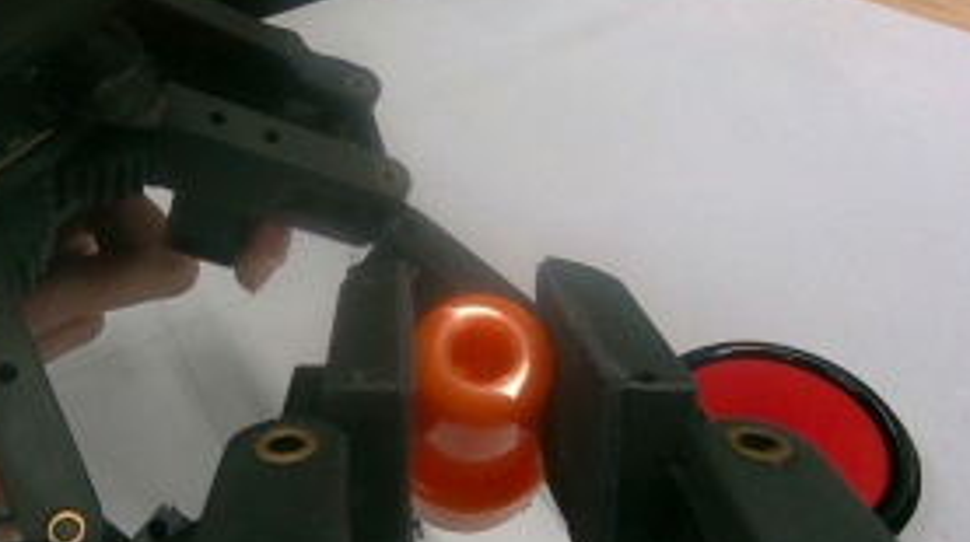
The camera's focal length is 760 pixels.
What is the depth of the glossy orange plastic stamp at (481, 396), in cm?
9.7
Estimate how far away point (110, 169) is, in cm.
13.1
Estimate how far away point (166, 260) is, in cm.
17.6
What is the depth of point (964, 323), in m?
0.233
